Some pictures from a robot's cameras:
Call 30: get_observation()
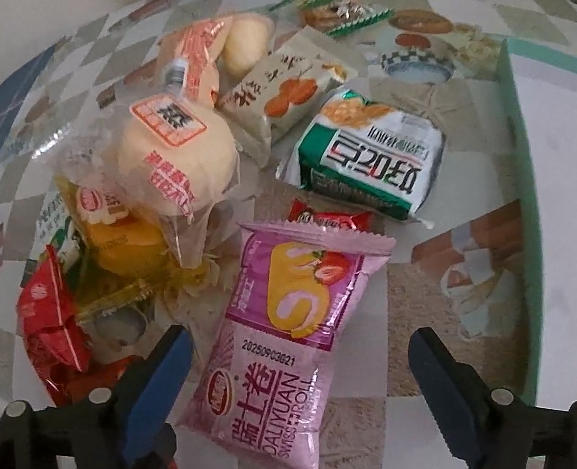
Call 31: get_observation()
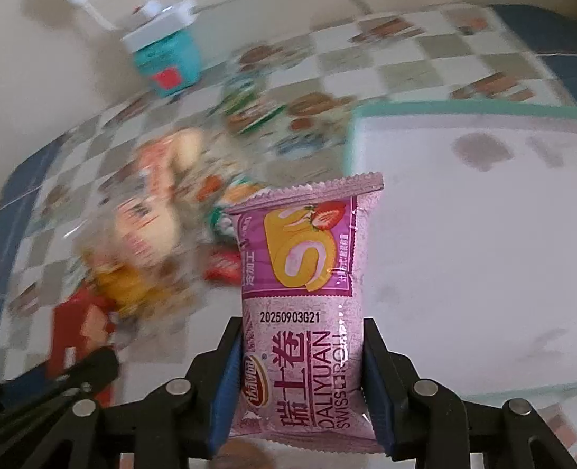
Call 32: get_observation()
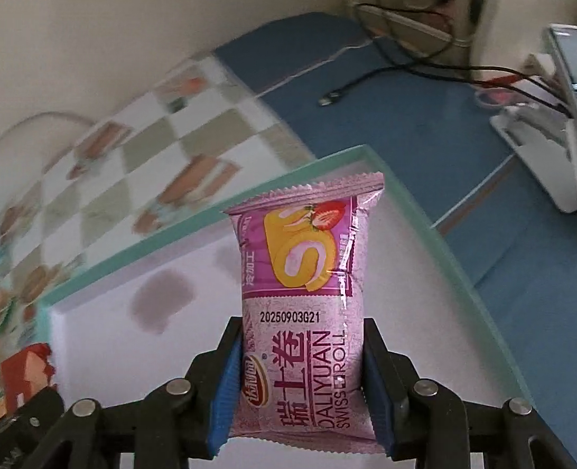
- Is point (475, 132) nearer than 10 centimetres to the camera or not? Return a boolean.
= False
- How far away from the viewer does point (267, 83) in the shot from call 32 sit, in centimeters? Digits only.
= 32.8
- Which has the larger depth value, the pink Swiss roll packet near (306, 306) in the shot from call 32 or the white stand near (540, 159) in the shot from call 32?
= white stand
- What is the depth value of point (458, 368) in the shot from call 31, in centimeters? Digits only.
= 17.1
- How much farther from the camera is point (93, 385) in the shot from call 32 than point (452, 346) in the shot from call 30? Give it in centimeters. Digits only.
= 6.9
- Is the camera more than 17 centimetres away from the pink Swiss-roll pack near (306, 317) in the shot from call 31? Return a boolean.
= False
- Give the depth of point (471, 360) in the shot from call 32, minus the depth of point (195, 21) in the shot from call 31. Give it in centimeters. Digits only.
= -26.5
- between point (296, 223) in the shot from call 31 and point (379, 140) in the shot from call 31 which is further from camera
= point (379, 140) in the shot from call 31
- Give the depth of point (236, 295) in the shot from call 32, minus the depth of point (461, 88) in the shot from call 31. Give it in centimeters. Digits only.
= -7.4
